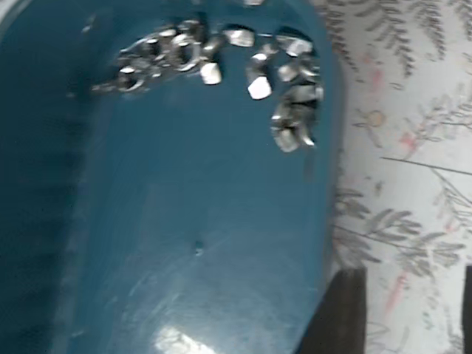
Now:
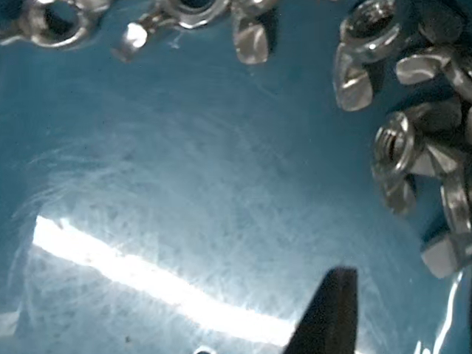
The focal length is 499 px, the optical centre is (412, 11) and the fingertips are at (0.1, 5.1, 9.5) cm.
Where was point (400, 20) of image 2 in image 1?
[279, 49]
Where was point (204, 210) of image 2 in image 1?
[195, 159]
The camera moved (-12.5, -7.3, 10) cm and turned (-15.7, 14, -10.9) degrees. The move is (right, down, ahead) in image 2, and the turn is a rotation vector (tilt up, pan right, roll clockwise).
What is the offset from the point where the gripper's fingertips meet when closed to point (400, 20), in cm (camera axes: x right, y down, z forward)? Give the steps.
Same point in image 1: (279, 49)
Lens distortion: small
With the camera's turn undone = (279, 49) rotated by (15.7, -14, 10.9) degrees = (139, -135)
Shift in x = 139 - 400 = -261 px
Pixels from centre = 139 - 412 = -273 px
Depth = (focal length * move right - pixels from centre * move ahead) / shift = (499 * (-12.5) - (-273) * 10) / (-261) = (-6237.5 - (-2730)) / (-261) = -3507.5 / (-261) = 13.4 cm
Right of the camera = (x - centre x) * depth / focal length = (400 - 412) * 13.4 / 499 = -0.3 cm
Down from the camera = (y - centre y) * depth / focal length = (20 - 11) * 13.4 / 499 = 0.2 cm
Offset = (right, down, depth) - fingertips = (-0.3, 0.2, 13.4) - (0.1, 5.1, 9.5) = (-0.4, -4.9, 3.9) cm
Between the fingers? no
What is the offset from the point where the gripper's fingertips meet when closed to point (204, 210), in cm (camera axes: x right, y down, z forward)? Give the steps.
Same point in image 1: (195, 159)
Lens distortion: small
With the camera's turn undone = (195, 159) rotated by (15.7, -14, 10.9) degrees = (25, -31)
Shift in y = -31 - 210 = -241 px
Pixels from centre = -31 - 11 = -42 px
Depth = (focal length * move down - pixels from centre * move ahead) / shift = (499 * (-7.3) - (-42) * 10) / (-241) = (-3642.7 - (-420)) / (-241) = -3222.7 / (-241) = 13.4 cm
Right of the camera: about -5.6 cm
Down from the camera: about 5.0 cm
Offset = (right, down, depth) - fingertips = (-5.6, 5.0, 13.4) - (0.1, 5.1, 9.5) = (-5.7, -0.1, 3.9) cm
Between the fingers? no
